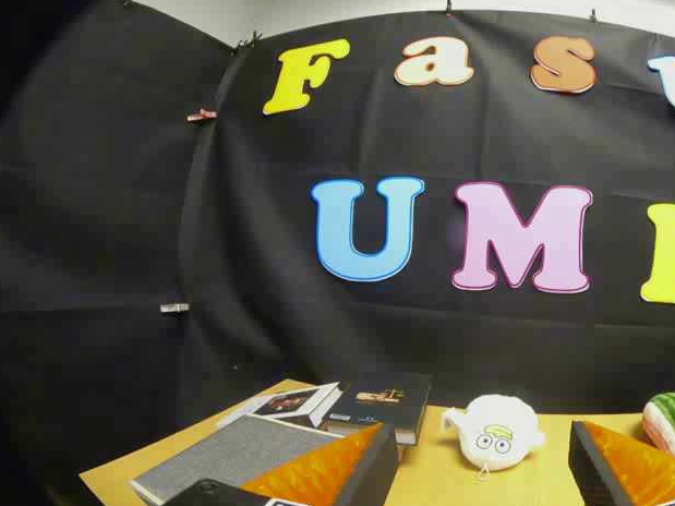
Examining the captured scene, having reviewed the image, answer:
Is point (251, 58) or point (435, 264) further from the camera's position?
point (251, 58)

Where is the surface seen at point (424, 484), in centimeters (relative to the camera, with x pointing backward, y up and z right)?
(-48.5, -45.3, 10.3)

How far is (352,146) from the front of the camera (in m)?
1.030

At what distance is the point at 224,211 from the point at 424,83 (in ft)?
2.577

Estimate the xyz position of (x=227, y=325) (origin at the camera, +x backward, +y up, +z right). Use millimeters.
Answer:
(-1175, -261, -397)

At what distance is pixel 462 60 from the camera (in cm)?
90.3

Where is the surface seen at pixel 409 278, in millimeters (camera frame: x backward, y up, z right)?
(-945, -79, 192)

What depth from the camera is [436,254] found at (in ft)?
2.994

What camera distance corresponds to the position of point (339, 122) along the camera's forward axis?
1.054 metres

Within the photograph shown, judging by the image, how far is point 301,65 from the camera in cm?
114.1

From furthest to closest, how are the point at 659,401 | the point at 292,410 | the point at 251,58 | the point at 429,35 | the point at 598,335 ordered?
the point at 251,58, the point at 429,35, the point at 598,335, the point at 292,410, the point at 659,401

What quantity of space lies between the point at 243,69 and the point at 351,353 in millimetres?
1287

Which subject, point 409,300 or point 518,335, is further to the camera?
point 409,300

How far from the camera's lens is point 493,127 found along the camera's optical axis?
0.854 meters

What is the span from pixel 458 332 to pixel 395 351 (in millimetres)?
194

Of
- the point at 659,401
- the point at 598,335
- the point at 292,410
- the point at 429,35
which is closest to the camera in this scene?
the point at 659,401

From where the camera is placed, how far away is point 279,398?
75.4 cm

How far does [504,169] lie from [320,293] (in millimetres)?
651

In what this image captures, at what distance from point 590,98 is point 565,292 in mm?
653

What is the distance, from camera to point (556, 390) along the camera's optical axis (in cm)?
75.2

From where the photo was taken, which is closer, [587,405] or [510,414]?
[510,414]

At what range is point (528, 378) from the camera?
79.0cm

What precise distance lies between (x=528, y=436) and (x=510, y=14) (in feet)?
4.475
